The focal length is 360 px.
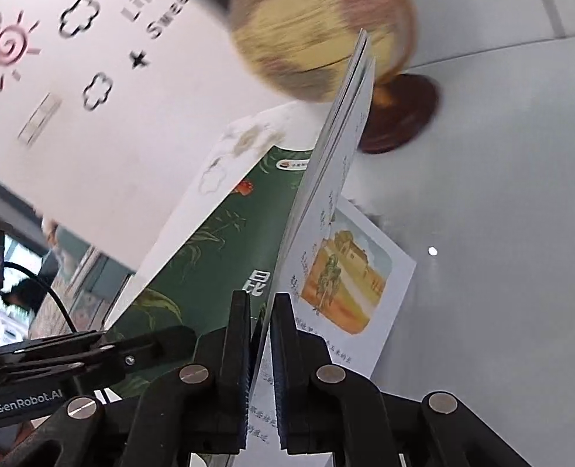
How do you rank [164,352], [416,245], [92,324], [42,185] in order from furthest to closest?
[92,324] > [42,185] > [416,245] > [164,352]

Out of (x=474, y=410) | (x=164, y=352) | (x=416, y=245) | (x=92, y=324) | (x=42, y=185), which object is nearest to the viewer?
(x=164, y=352)

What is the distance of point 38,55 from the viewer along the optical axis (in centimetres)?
116.9

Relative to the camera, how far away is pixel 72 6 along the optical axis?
4.005 ft

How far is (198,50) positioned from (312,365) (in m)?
1.941

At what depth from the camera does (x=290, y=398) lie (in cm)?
7.8

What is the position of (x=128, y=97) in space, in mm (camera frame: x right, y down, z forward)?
(-740, -638, 1480)

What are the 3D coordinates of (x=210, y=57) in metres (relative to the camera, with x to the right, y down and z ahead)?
(-0.400, -0.946, 1.731)

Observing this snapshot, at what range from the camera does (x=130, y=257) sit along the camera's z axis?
5.194 feet

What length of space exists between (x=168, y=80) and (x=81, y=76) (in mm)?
446

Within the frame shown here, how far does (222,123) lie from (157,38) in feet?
1.901

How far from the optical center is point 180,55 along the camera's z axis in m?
1.621

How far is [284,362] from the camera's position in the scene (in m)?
0.089

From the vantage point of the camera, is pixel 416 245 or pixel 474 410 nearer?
pixel 474 410

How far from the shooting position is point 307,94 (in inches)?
14.17

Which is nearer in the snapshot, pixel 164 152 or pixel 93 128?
pixel 93 128

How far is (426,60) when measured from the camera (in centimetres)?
44.8

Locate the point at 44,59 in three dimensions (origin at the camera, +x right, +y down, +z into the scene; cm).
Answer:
(-107.7, -77.1, 118.8)

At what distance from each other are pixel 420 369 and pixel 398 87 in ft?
1.158

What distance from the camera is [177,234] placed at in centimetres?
71.5

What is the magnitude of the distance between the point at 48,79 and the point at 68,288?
40.00 inches

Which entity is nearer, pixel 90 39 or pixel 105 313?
pixel 90 39

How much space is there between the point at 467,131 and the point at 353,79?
263 mm
